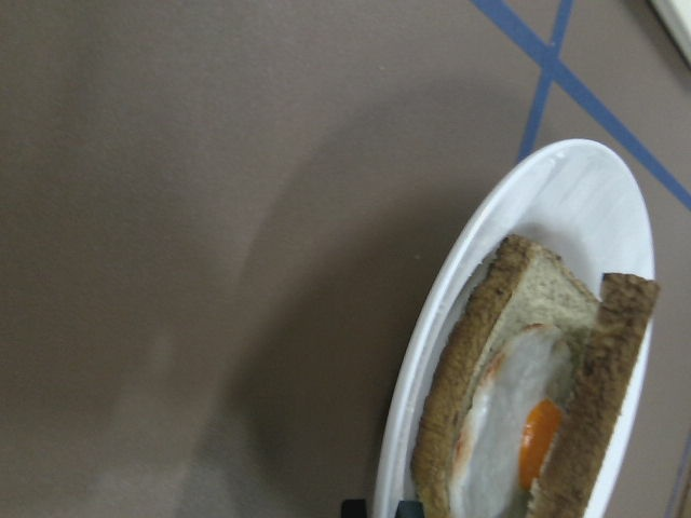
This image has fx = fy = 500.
Figure out whether point [80, 174] or point [187, 450] is nearer the camera.
a. point [187, 450]
b. point [80, 174]
-> b.
Figure out whether point [333, 30] or point [219, 128] is nearer the camera.
a. point [219, 128]
b. point [333, 30]
-> a.
In this picture, how far from the camera is point [260, 113]?
a. 33.6 cm
b. 16.3 cm
-> b.
What's the depth of point [299, 71] in this frame?
a. 17.1 cm
b. 25.8 cm
-> a.
how far away is point [158, 437] from the camera in this shot
a. 4.8 cm
b. 8.7 cm
c. 15.6 cm
-> c.
